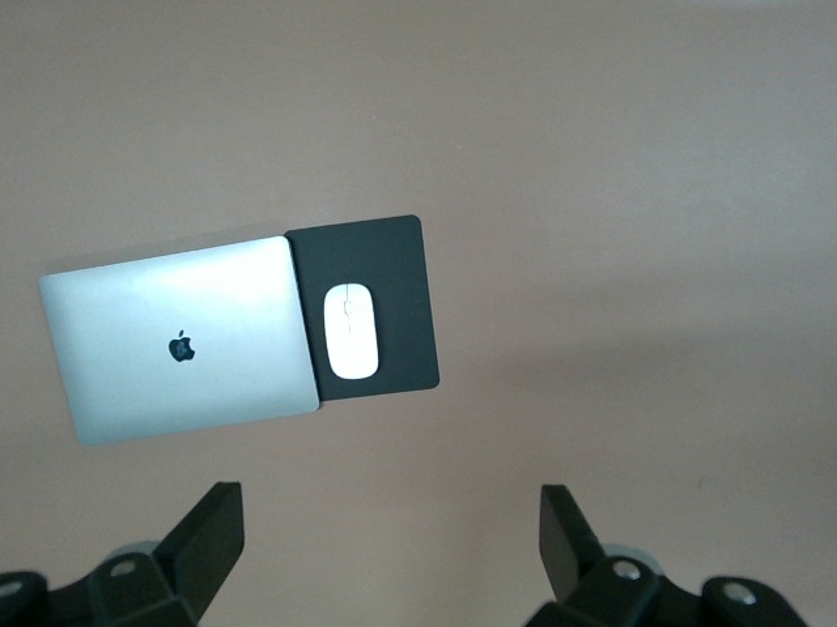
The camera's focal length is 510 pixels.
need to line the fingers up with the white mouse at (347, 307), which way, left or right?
Left, I think.
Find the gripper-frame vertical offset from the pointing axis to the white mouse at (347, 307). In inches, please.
It's 1.5 in up.
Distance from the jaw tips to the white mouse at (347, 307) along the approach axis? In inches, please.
16.8 in ahead.
